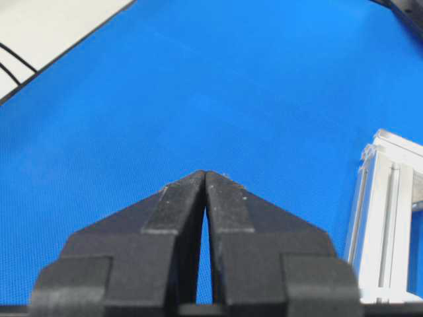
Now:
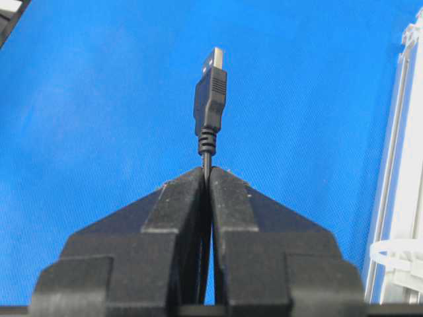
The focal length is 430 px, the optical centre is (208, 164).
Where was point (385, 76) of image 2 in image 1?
[347, 183]
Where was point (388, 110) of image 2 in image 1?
[349, 210]
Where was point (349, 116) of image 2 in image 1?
[315, 208]
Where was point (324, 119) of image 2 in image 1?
[292, 207]
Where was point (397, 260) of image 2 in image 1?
out of view
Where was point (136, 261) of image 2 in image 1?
on the gripper
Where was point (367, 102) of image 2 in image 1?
[331, 200]
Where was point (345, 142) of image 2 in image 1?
hidden
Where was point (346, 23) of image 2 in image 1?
[314, 139]
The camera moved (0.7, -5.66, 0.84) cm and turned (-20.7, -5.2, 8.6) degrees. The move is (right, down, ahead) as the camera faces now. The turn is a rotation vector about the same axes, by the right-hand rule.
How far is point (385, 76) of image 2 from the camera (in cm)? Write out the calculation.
Match in image 1: (347, 183)
Lens distortion: small
Corrected for the turn = (347, 183) rotated by (20.7, 5.2, -8.6) degrees = (391, -6)
Disparity in y = -6 - 76 = -82 px
Pixels from centre = -6 - 164 = -170 px
Depth = (focal length * move down - pixels from centre * move ahead) / disparity = (430 * (-5.66) - (-170) * 0.84) / (-82) = (-2433.8 - (-142.8)) / (-82) = -2291 / (-82) = 27.9 cm
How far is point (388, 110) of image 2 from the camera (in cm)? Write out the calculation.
Match in image 1: (349, 210)
Lens distortion: small
Corrected for the turn = (349, 210) rotated by (20.7, 5.2, -8.6) degrees = (394, 24)
Disparity in y = 24 - 110 = -86 px
Pixels from centre = 24 - 164 = -140 px
Depth = (focal length * move down - pixels from centre * move ahead) / disparity = (430 * (-5.66) - (-140) * 0.84) / (-86) = (-2433.8 - (-117.6)) / (-86) = -2316.2 / (-86) = 26.9 cm
